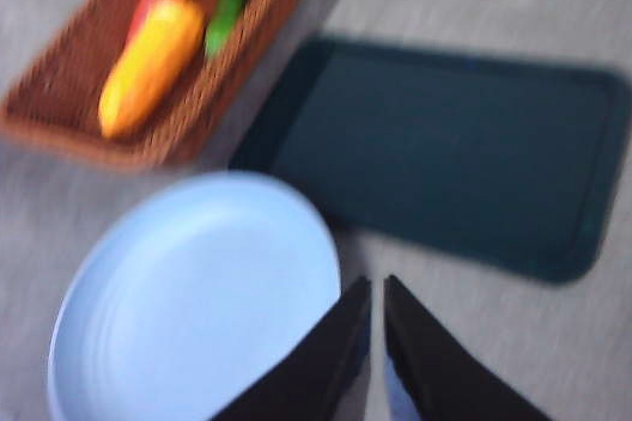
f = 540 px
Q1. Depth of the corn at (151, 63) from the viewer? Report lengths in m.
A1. Approximately 0.455 meters

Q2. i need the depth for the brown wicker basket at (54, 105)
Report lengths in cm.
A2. Approximately 48.0 centimeters

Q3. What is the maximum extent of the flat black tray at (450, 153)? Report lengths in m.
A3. Approximately 0.274 meters

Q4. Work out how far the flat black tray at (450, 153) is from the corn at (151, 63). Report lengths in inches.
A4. Approximately 10.4 inches

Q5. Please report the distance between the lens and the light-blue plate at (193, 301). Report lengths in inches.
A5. Approximately 14.6 inches

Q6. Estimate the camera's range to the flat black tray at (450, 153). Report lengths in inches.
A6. Approximately 14.8 inches

